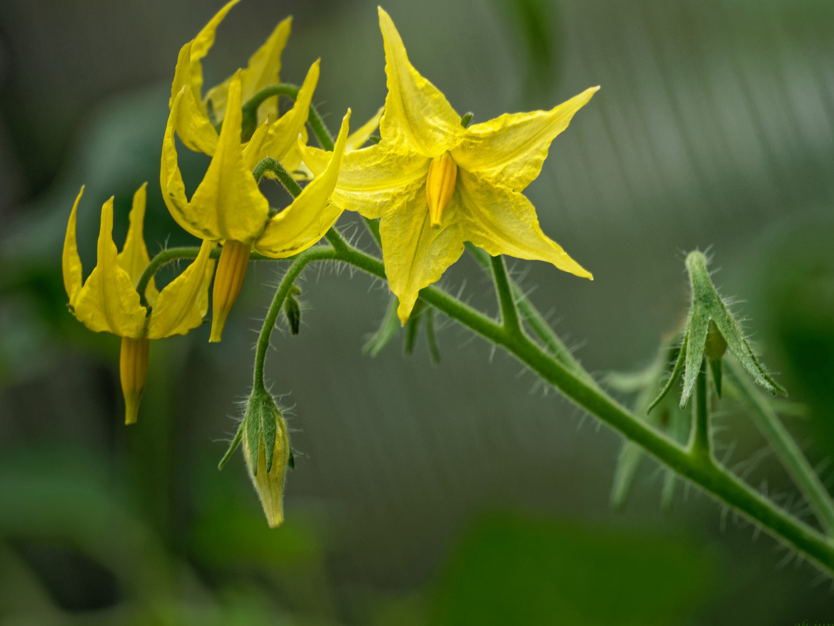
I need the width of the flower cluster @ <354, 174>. 0.045 meters
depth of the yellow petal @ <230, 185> 0.065 meters
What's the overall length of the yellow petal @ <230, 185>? 0.012 meters
